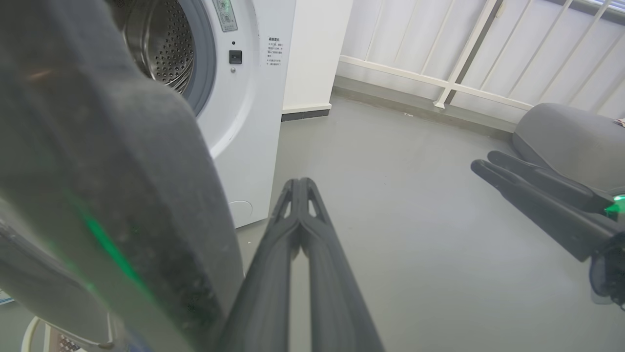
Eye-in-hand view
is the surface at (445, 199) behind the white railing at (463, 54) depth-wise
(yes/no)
No.

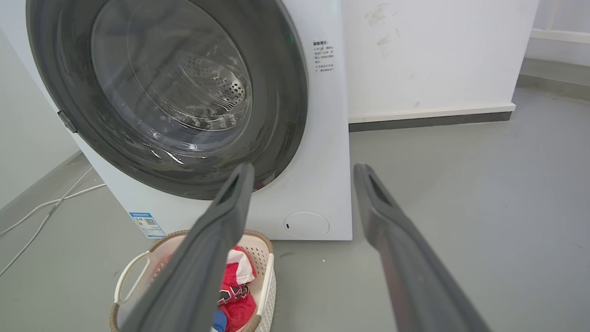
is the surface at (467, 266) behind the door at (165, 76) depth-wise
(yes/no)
Yes.

